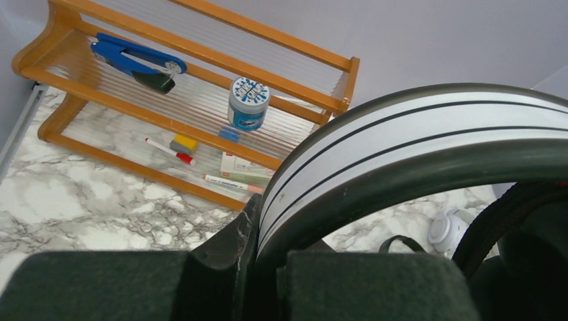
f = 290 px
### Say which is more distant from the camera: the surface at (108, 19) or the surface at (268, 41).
the surface at (268, 41)

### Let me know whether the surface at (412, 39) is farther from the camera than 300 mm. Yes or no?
yes

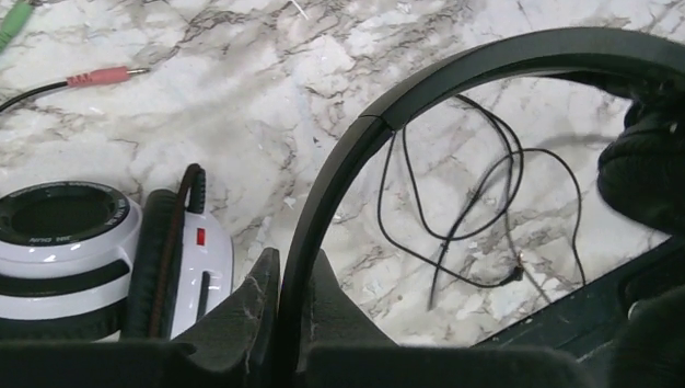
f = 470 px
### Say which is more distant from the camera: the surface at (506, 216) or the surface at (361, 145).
the surface at (506, 216)

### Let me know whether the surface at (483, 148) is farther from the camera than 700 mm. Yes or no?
no

